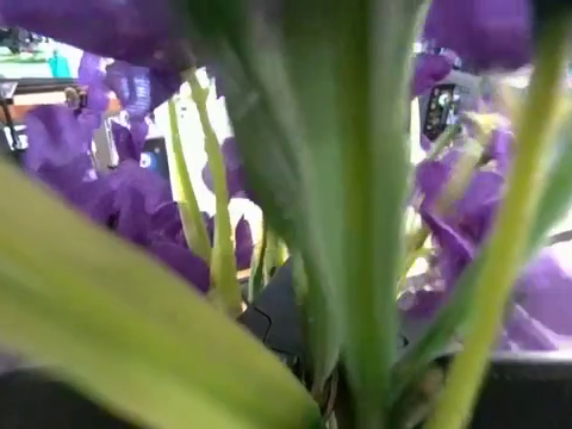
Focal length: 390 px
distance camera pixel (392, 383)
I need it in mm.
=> That's 55 mm.
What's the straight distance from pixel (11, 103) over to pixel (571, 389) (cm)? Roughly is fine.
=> approx 142 cm
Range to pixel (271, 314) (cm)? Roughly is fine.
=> About 7 cm.
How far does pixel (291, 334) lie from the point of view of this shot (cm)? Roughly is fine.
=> 7 cm.
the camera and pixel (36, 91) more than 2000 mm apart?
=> nope
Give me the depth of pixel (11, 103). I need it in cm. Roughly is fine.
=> I'd say 112 cm.
